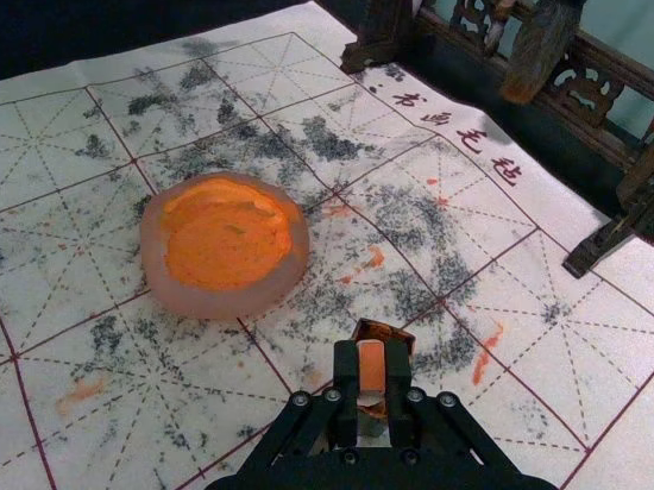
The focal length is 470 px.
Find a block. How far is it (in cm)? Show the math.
Position in the image: (371, 369)
Edge pixels: (370, 340), (373, 391)
Span in the image = √((373 − 370)² + (391 − 340)²) = 51 px
Physical span ≈ 1.6 cm
Distance from the camera = focal length × physical span / span in the image = 470 × 1.6 / 51 = 14.7 cm
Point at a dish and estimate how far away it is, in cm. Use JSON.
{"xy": [222, 244], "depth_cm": 26.6}
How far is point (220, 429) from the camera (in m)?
0.212
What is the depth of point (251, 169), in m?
0.327
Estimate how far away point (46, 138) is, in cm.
32.4
